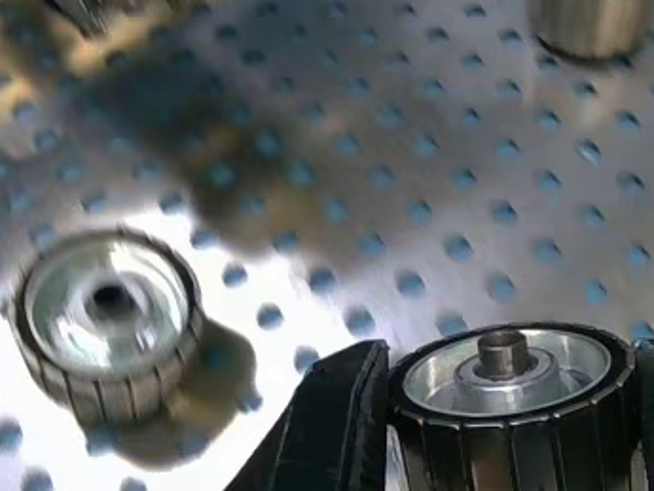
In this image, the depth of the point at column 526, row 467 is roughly 8.5 cm.
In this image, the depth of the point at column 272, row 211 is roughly 18.9 cm.
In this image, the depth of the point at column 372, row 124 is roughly 20.0 cm.
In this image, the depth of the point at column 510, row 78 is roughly 20.2 cm.
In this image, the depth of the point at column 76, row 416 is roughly 16.3 cm.
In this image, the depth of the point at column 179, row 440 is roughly 15.9 cm.
